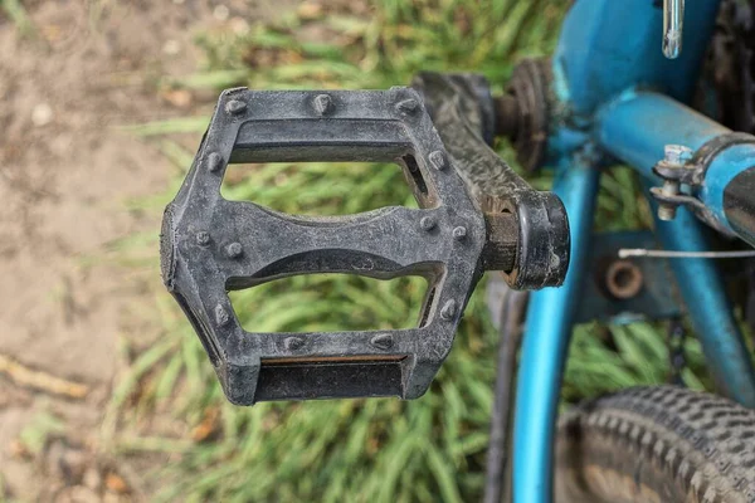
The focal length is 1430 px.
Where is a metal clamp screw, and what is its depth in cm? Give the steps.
Position in the image: (672, 185)
Edges: (665, 220), (678, 145)
Size in the image = √((678 − 665)² + (220 − 145)²) = 76 px
True size ≈ 3.0 cm
Depth = focal length × true size / size in the image = 1430 × 3.0 / 76 = 56.4 cm
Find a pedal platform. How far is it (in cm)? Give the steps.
Position in the image: (324, 244)
Edges: (173, 294), (467, 191)
Size in the image = √((467 − 173)² + (294 − 191)²) = 312 px
True size ≈ 10.4 cm
Depth = focal length × true size / size in the image = 1430 × 10.4 / 312 = 47.7 cm
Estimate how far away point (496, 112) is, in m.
0.68
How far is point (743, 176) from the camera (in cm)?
51.4
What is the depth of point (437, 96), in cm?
63.4
